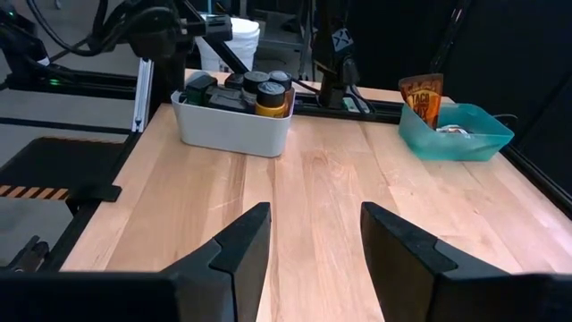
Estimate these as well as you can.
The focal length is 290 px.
the white bin at [217, 129] side relative to gripper (left/right): Left
